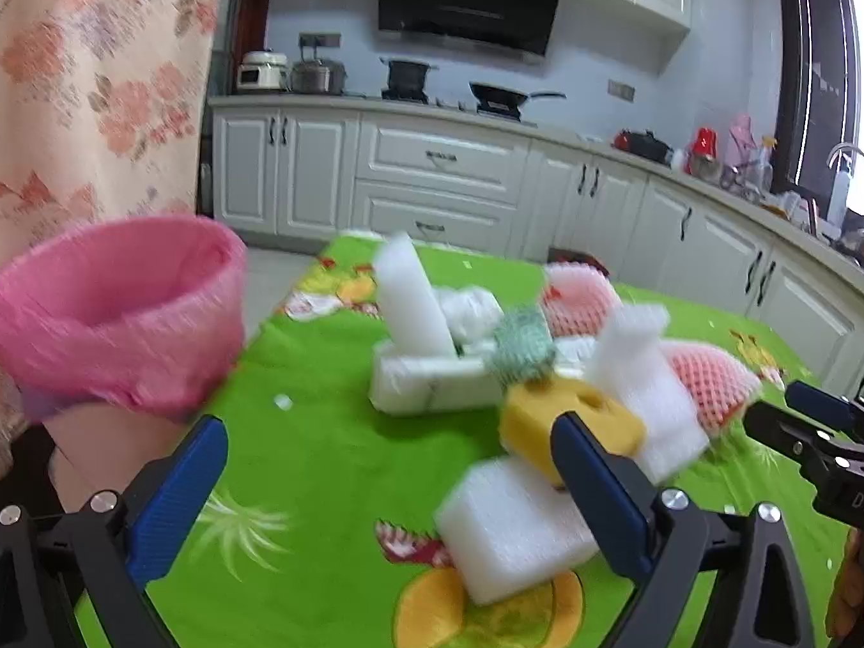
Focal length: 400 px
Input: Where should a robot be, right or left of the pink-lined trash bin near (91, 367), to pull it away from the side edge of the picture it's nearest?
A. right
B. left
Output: A
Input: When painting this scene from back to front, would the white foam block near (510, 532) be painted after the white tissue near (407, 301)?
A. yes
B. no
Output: A
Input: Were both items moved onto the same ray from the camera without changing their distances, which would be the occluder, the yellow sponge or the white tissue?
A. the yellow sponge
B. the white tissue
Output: A
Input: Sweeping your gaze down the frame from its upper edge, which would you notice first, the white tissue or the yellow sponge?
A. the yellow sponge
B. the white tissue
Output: B
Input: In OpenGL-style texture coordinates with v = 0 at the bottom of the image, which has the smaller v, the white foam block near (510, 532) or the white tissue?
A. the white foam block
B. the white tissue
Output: A
